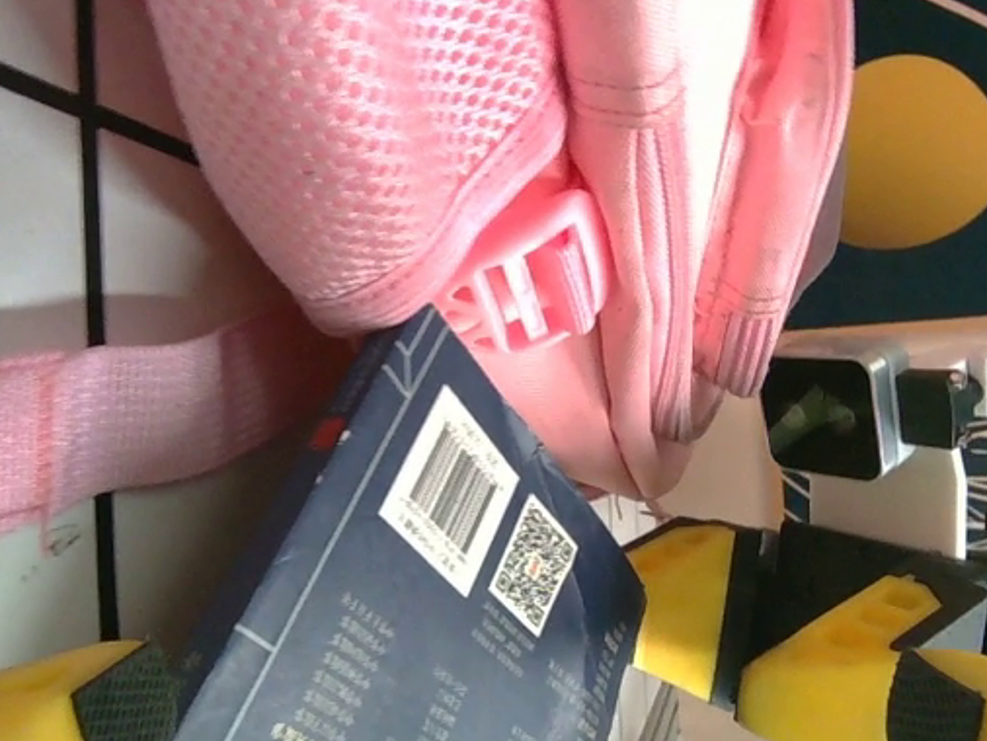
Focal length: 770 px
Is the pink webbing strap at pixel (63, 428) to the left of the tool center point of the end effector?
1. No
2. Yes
2
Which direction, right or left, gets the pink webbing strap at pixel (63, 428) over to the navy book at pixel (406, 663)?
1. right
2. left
1
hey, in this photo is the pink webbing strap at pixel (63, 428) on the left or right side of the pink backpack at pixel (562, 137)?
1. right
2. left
2
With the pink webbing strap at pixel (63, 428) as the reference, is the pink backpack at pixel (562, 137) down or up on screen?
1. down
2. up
2
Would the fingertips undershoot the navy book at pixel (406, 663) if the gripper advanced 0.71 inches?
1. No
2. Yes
2
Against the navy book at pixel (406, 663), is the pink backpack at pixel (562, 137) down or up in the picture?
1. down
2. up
2
